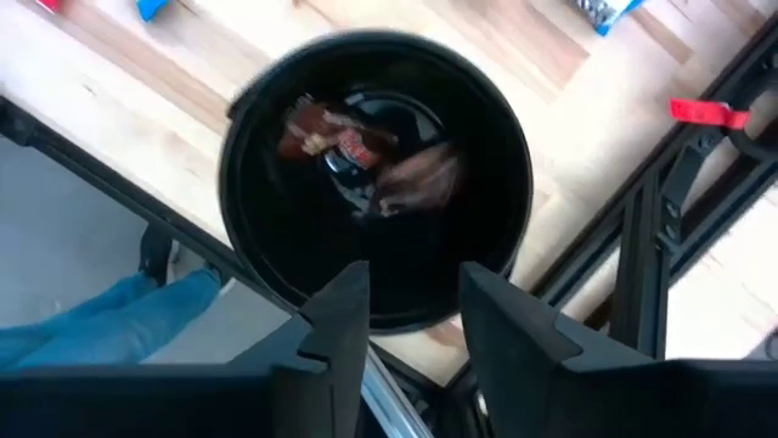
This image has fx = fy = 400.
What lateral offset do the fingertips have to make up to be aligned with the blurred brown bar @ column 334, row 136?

left: 0.039 m

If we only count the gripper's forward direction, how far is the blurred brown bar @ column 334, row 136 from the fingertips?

approximately 0.120 m

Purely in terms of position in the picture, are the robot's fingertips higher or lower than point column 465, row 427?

higher

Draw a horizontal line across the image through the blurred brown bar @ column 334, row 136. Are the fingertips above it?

no

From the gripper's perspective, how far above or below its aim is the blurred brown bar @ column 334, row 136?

up: 0.021 m

